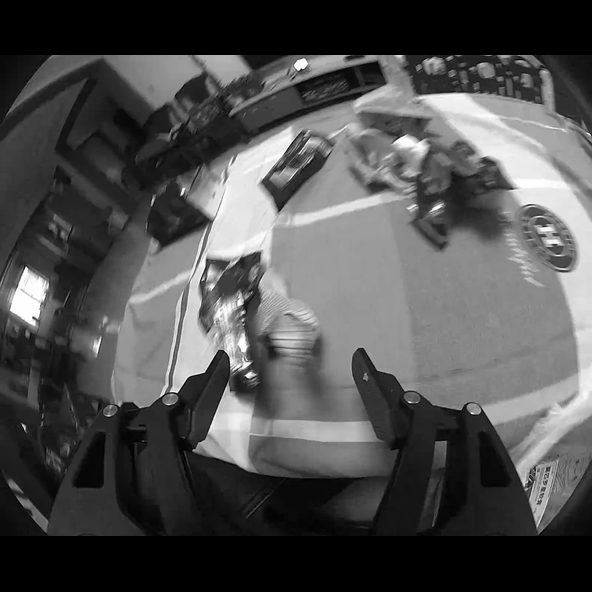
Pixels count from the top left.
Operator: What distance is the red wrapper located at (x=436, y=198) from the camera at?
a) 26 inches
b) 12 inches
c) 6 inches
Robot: c
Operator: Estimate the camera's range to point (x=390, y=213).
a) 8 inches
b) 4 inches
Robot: a
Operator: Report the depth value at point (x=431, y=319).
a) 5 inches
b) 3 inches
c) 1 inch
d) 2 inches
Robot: a
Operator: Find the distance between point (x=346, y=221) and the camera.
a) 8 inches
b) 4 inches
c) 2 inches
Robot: a
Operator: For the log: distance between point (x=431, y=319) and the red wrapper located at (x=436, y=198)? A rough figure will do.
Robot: 4 inches
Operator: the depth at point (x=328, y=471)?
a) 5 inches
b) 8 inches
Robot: a
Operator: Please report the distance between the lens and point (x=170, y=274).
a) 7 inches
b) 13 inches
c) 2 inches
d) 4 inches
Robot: b
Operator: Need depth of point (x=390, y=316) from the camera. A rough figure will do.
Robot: 6 inches
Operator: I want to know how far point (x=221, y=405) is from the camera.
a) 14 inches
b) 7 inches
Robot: b
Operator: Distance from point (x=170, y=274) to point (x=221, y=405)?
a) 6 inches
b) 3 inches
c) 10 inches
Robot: c
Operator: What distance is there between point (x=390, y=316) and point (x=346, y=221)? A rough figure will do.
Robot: 4 inches
